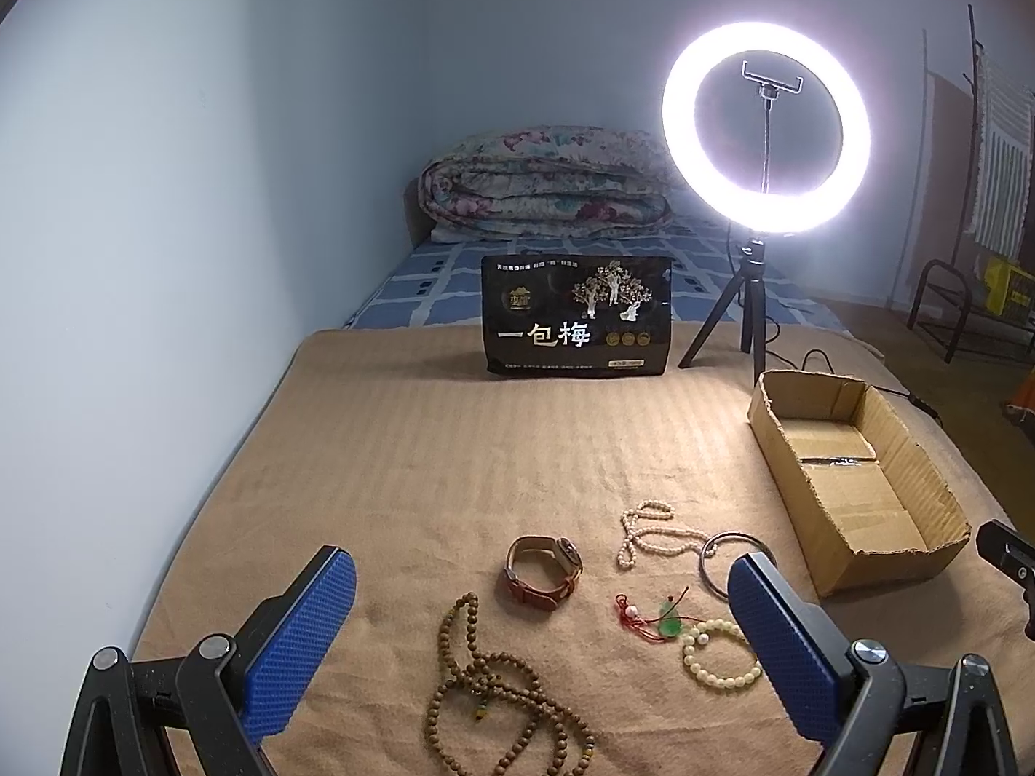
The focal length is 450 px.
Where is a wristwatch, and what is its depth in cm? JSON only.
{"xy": [562, 549], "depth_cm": 33.8}
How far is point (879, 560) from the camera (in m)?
0.252
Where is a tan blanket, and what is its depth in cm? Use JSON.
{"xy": [388, 447], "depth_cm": 46.1}
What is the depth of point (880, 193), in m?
1.405
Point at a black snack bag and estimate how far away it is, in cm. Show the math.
Location: (557, 315)
Endpoints: (483, 314), (670, 316)
Span in pixels = √((670 − 483)² + (316 − 314)²) = 187 px
True span ≈ 23.3 cm
Depth = focal length × true span ÷ span in pixels = 450 × 23.3 ÷ 187 = 56.1 cm
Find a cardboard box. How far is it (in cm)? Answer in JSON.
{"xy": [873, 512], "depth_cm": 35.3}
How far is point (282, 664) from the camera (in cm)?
7.0
